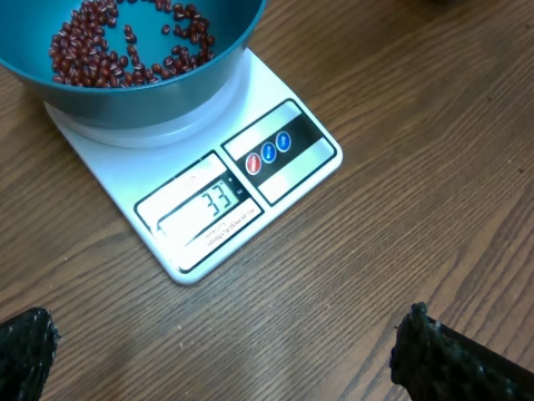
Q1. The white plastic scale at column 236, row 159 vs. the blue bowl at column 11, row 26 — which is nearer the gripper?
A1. The white plastic scale.

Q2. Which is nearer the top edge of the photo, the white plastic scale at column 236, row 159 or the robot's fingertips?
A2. The white plastic scale at column 236, row 159.

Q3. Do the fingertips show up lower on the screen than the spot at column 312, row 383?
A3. No.

